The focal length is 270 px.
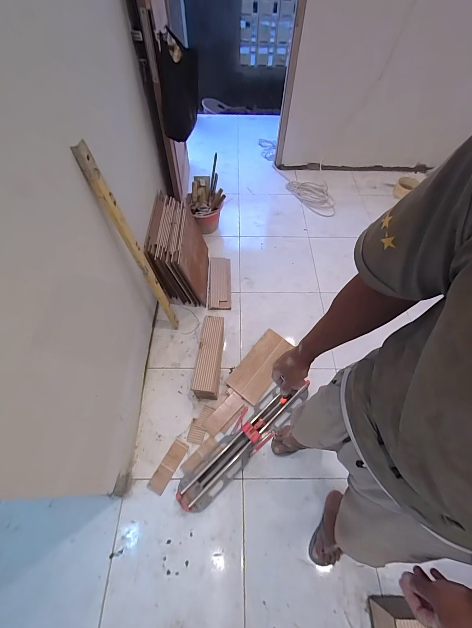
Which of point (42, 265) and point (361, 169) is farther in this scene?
point (361, 169)

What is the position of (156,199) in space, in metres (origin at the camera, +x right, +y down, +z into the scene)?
(-0.460, -0.660, 1.581)

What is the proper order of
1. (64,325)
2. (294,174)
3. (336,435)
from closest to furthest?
(336,435), (64,325), (294,174)

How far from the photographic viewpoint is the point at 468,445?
23.9 centimetres

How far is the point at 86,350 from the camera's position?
44.81 inches

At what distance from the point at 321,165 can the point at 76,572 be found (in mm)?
2984

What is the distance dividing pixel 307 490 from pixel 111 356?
3.348 feet

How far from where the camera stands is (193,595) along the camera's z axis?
0.995m

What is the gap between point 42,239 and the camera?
0.866 metres

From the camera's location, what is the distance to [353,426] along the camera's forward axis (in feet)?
1.637

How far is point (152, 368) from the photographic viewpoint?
1.420m

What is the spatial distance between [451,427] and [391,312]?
0.753 ft

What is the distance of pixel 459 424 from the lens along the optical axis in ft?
0.791

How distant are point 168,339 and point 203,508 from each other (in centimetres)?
80.5

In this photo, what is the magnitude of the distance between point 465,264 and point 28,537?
5.344ft

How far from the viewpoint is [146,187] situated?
1.544 meters

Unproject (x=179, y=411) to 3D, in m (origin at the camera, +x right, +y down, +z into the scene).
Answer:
(-0.275, 0.474, 1.332)

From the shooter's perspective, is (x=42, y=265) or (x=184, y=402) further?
(x=184, y=402)

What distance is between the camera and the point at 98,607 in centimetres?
98.8

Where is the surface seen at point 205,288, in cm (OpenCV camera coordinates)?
(-17.8, -14.8, 158.5)

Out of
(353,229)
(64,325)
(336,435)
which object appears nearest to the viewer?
(336,435)

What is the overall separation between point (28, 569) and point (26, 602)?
0.092 m

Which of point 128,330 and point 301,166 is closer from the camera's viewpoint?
point 128,330
